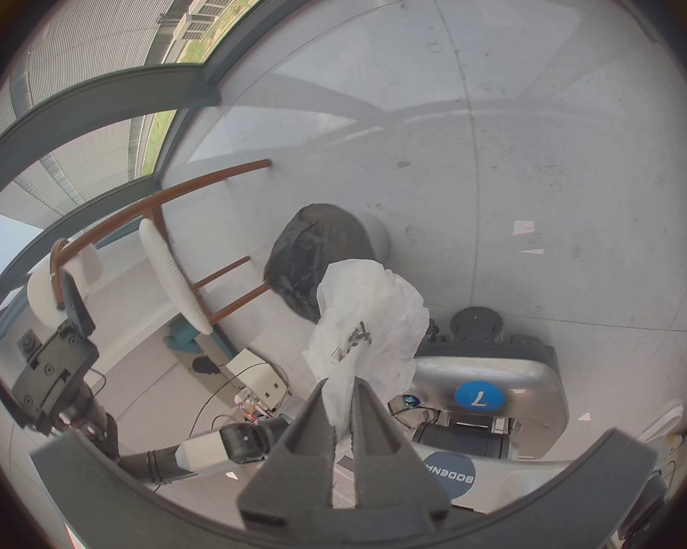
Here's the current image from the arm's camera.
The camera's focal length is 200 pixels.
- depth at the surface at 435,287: 0.49 meters
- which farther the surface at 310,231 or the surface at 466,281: the surface at 466,281
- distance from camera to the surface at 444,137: 0.30 meters
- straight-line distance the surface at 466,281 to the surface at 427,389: 0.27 meters
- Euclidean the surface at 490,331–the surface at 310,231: 0.46 meters
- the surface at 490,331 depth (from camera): 0.39 meters
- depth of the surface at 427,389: 0.35 meters
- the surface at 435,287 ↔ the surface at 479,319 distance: 0.14 meters
